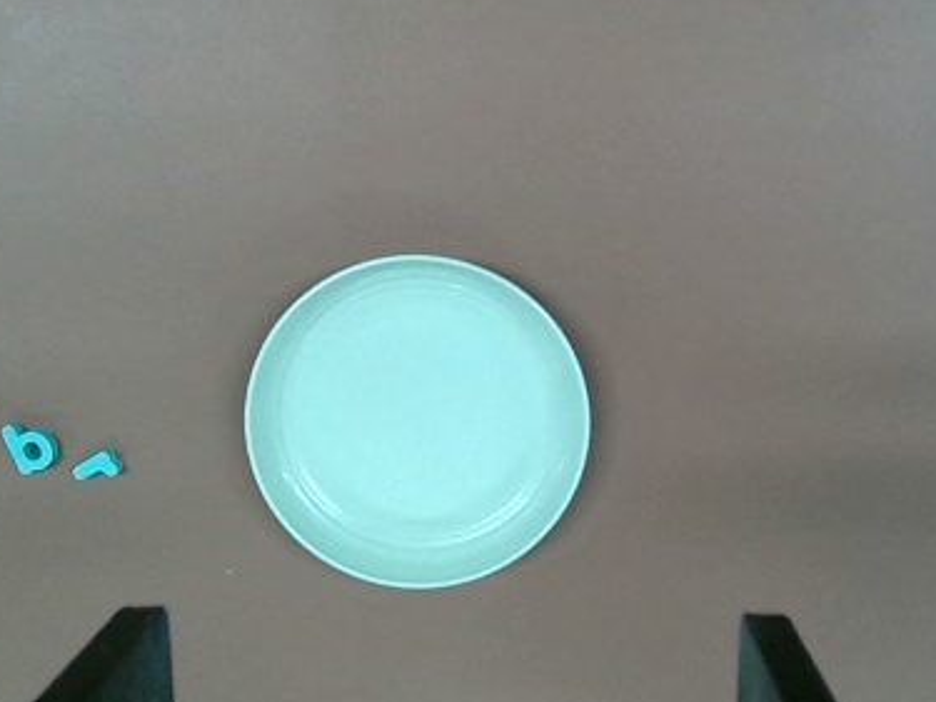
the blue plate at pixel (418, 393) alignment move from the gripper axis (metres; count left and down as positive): [0.050, 0.052]
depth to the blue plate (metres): 0.572
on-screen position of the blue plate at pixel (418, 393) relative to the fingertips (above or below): above
